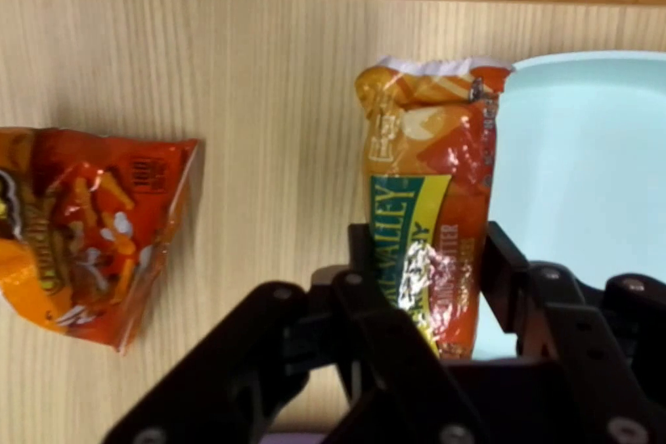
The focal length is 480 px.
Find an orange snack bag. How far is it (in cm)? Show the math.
Pixel: (76, 234)
Endpoints: (38, 325), (55, 129)
Apparent size = √((55 − 38)² + (325 − 129)²) = 197 px
Real size ≈ 8.7 cm
Depth = focal length × real size / apparent size = 480 × 8.7 / 197 = 21.2 cm
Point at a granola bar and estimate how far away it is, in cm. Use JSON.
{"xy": [427, 214], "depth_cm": 15.3}
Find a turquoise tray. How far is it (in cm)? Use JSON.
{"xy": [608, 181], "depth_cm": 27.2}
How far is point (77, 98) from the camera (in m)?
0.241
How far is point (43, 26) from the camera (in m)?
0.232
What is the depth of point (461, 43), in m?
0.250
